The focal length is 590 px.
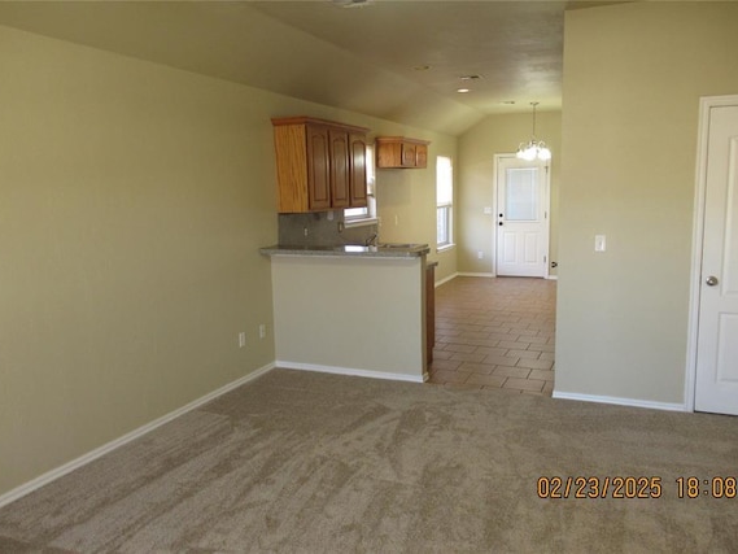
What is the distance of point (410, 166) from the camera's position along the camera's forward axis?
24.4 ft

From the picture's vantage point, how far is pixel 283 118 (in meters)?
4.87

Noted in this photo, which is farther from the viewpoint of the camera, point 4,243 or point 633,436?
point 633,436

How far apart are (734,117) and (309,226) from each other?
11.4 ft

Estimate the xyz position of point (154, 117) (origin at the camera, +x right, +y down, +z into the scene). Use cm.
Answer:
(-135, -100, 374)

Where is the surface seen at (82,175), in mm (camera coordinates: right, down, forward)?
(-1571, -555, 3264)

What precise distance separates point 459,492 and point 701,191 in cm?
241

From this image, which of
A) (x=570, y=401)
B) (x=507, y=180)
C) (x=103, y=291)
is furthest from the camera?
(x=507, y=180)

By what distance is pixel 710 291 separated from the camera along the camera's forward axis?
3.77 meters

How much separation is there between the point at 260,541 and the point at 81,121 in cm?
237

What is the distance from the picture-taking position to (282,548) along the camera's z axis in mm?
2543

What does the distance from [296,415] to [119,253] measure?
154 cm

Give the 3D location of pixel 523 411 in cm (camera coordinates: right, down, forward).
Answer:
(104, 91, 399)

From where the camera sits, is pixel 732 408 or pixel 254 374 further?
pixel 254 374

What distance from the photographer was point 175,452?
350 cm

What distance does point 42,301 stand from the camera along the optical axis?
3.08 m

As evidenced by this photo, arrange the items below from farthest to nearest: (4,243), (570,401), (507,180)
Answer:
(507,180) → (570,401) → (4,243)

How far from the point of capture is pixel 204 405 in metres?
4.23

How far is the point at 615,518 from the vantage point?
271cm

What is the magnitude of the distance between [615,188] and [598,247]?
1.30ft

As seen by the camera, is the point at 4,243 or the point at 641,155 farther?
the point at 641,155

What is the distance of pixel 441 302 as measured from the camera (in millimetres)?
7784

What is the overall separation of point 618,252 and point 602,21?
1.48 metres
